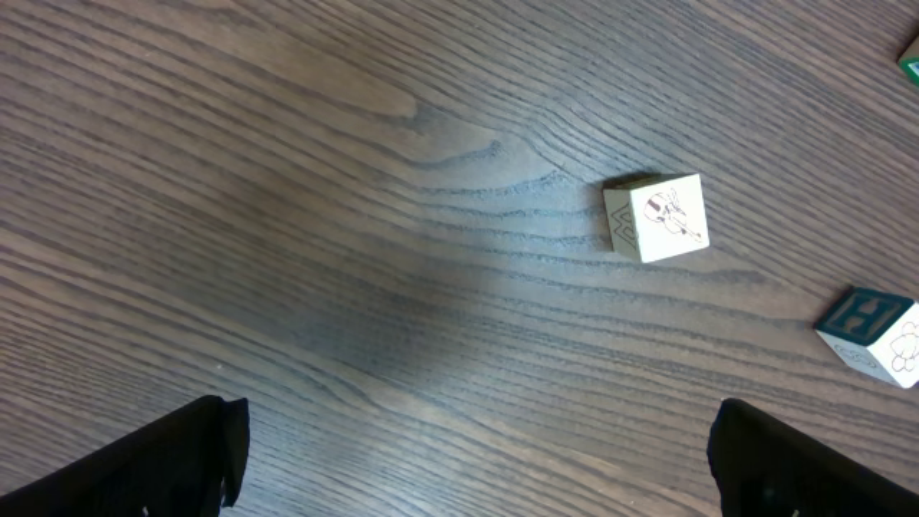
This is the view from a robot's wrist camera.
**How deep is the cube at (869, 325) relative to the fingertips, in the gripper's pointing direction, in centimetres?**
Something like 11.1 cm.

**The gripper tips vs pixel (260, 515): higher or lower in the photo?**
In the photo, the gripper tips appear higher than pixel (260, 515).

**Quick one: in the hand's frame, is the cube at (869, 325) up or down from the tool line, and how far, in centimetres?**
It's 5.1 cm down.

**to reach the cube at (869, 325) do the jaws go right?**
yes

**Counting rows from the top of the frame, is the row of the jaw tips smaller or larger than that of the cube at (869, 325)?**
The row number is larger for the jaw tips.

